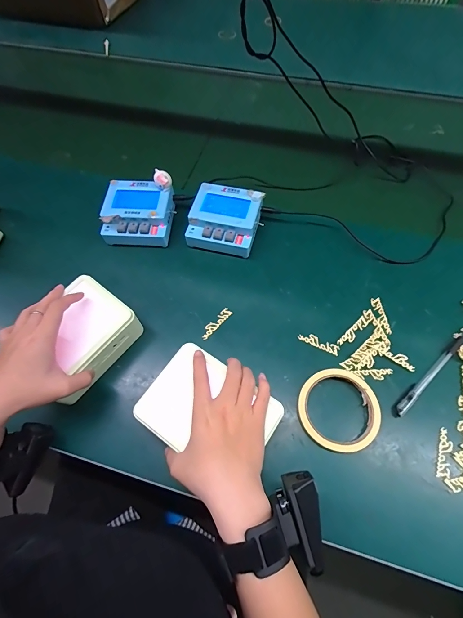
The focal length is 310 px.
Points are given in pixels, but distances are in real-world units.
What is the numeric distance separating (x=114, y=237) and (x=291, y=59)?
56.6 cm

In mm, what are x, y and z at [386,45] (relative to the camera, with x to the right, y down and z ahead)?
(397, -674, 800)

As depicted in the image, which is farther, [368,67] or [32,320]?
[368,67]

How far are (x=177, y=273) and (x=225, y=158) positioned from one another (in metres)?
0.295

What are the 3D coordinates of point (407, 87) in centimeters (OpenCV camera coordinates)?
(39.7, -50.1, 70.7)

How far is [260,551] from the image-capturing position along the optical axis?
244mm

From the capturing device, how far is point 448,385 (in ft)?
1.278

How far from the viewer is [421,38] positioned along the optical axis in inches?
31.83

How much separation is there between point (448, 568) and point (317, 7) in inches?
47.64

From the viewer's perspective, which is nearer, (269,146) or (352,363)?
(352,363)

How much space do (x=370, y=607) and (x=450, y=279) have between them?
0.906m

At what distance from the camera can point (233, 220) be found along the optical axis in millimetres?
460

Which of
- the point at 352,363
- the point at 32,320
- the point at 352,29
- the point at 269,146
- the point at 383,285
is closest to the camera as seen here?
the point at 32,320

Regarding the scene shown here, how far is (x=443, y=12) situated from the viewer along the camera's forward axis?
2.820 feet

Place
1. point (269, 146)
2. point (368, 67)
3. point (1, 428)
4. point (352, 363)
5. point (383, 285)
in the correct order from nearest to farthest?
point (1, 428), point (352, 363), point (383, 285), point (269, 146), point (368, 67)

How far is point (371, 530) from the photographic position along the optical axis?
0.336 metres

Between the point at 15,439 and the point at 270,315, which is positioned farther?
the point at 270,315

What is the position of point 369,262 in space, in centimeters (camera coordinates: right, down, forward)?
(21.1, -7.1, 47.8)

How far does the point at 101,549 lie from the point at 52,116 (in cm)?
85.9

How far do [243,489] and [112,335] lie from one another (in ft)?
0.748

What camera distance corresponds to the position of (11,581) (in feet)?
0.571

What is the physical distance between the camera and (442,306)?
442mm

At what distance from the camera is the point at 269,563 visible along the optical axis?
0.799 feet
